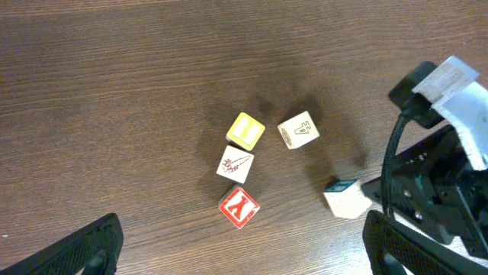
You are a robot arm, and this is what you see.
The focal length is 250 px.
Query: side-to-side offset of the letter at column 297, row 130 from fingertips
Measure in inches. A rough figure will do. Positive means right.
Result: 2
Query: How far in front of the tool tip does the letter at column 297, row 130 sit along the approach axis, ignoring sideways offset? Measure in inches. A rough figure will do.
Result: 7
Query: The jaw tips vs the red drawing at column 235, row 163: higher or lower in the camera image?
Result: Lower.
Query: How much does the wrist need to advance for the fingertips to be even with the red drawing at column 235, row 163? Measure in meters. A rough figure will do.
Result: 0.14
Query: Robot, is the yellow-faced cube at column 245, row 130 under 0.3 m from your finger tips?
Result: Yep.
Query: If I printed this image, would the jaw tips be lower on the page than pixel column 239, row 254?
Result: Nope.
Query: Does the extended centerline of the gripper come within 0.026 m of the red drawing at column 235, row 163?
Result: Nope.
